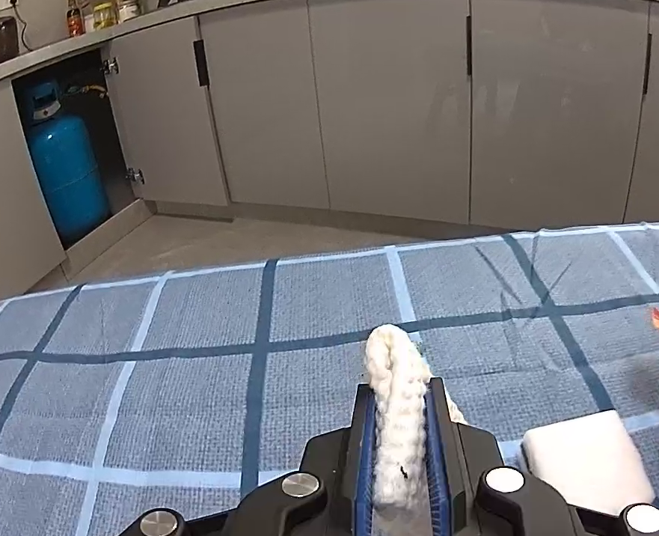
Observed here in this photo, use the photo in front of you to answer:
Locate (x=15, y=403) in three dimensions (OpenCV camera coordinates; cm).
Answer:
(-25.2, 10.1, 29.1)

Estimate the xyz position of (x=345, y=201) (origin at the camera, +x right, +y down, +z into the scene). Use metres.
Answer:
(0.046, -0.200, 1.388)

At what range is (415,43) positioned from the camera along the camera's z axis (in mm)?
1035

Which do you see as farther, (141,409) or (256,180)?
(256,180)

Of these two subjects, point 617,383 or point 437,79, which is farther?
point 437,79

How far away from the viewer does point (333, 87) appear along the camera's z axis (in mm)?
1197

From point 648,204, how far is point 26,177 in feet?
6.013

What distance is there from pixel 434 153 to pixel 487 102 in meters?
0.203

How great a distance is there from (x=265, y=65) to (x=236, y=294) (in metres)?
1.064

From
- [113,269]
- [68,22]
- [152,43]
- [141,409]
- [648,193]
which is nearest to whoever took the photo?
[141,409]

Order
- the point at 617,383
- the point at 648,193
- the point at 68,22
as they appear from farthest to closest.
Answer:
the point at 68,22
the point at 648,193
the point at 617,383

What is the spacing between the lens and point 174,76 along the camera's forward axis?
4.548 ft

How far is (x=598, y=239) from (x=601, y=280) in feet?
0.218

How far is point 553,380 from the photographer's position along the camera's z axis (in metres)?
0.250

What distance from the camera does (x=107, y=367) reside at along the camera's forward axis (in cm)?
32.2

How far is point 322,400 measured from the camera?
271mm

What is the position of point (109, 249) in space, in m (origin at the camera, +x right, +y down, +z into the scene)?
(-0.859, -0.074, 1.652)

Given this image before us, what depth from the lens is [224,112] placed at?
1.393 metres

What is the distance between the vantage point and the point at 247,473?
0.236 metres

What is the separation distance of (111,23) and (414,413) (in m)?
1.934

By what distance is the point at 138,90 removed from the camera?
58.40 inches

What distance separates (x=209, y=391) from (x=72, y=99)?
1.712 metres

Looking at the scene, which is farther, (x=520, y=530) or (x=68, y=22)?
(x=68, y=22)
